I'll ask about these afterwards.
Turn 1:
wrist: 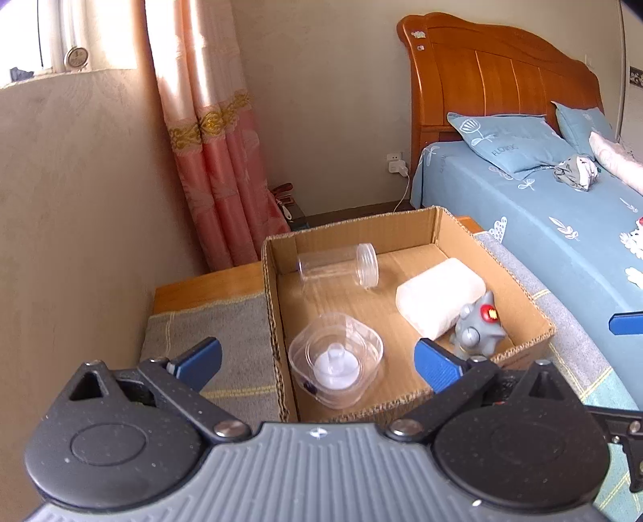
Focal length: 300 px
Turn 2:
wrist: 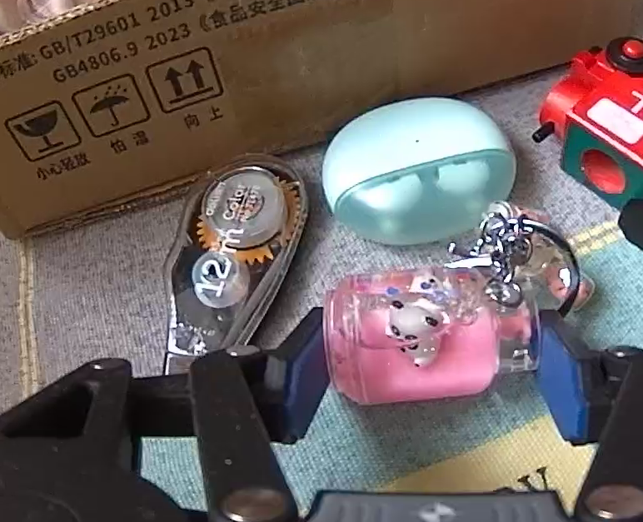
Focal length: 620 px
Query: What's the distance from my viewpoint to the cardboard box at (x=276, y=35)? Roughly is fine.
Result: ~16 cm
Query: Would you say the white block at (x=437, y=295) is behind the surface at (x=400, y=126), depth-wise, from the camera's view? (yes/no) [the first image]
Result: No
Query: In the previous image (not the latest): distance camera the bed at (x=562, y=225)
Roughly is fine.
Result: ~60 cm
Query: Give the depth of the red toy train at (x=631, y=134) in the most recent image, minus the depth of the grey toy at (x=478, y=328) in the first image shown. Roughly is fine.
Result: -6 cm
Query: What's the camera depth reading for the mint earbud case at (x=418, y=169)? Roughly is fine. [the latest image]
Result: ~17 cm
